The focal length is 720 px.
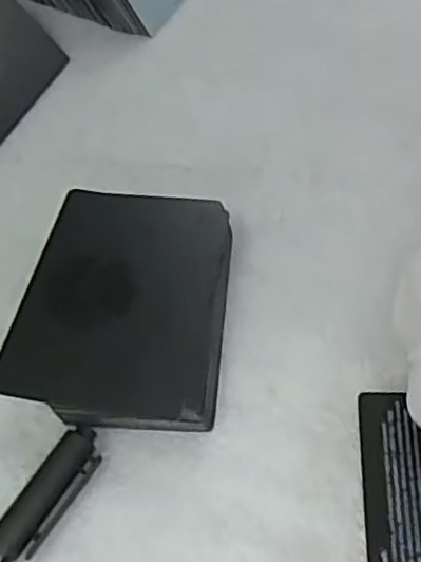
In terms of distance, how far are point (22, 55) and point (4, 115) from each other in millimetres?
30

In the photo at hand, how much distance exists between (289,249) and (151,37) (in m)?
0.139

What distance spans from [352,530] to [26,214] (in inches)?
7.02

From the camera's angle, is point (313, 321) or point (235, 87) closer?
point (313, 321)

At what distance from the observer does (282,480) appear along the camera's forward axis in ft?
0.814

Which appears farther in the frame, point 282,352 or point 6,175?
point 6,175

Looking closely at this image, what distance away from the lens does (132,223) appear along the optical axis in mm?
279

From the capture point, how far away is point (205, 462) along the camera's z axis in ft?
0.827

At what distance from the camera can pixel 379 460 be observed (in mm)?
248

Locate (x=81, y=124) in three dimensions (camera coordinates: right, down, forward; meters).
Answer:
(-0.058, -0.072, 0.332)

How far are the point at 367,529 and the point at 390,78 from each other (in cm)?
20.9

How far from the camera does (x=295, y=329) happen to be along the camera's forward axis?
274 millimetres

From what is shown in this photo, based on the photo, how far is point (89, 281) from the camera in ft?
0.877

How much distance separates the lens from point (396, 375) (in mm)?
261

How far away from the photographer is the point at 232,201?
1.008ft

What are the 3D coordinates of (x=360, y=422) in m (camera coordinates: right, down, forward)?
(0.054, 0.050, 0.255)

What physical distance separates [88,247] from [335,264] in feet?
0.319

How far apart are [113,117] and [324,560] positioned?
8.25 inches

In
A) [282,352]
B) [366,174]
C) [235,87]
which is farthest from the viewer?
[235,87]

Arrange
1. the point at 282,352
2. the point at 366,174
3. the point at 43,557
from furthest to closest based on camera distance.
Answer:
the point at 366,174 > the point at 282,352 > the point at 43,557

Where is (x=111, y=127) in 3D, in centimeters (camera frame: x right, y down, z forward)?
(-4.4, -7.0, 33.1)

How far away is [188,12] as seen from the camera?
14.44 inches

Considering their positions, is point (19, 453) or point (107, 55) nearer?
point (19, 453)
